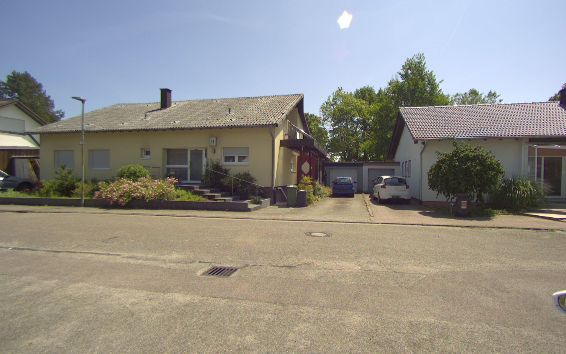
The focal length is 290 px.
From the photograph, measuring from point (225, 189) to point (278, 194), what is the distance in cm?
363

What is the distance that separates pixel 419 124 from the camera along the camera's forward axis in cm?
1700

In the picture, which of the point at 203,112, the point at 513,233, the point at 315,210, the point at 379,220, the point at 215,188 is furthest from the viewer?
the point at 203,112

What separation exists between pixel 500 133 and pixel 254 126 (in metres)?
12.7

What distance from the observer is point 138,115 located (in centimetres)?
1930

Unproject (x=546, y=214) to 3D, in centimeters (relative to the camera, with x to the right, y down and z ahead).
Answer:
(1047, 138, 1163)

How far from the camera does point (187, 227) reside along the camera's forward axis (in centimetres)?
826

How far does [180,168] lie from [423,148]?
1415 centimetres

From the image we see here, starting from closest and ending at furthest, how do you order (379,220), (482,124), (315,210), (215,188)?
(379,220), (315,210), (215,188), (482,124)

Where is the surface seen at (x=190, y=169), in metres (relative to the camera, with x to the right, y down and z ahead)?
(-5.60, -0.57, 17.18)

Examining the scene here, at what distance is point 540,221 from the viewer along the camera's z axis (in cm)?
1060

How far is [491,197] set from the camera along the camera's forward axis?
46.4 ft

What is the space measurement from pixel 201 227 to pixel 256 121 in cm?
814

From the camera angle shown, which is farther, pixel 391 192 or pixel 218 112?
pixel 218 112

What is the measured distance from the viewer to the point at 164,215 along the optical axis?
1051 cm

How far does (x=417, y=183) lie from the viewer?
672 inches

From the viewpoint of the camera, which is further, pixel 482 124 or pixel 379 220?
pixel 482 124

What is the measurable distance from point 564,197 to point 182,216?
1702 cm

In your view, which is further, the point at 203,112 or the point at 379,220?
the point at 203,112

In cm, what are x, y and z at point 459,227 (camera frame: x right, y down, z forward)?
(558, 147, 931)

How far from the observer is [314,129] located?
51071 millimetres

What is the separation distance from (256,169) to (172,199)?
15.6ft

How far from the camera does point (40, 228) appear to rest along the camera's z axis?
7.77 meters
